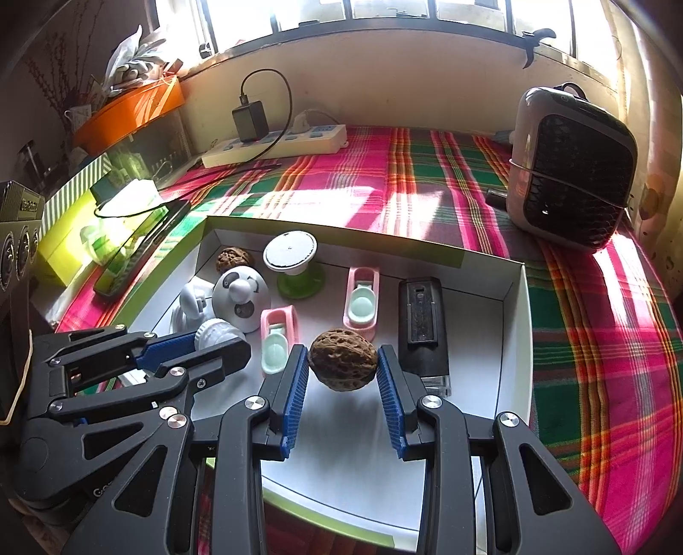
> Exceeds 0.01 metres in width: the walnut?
yep
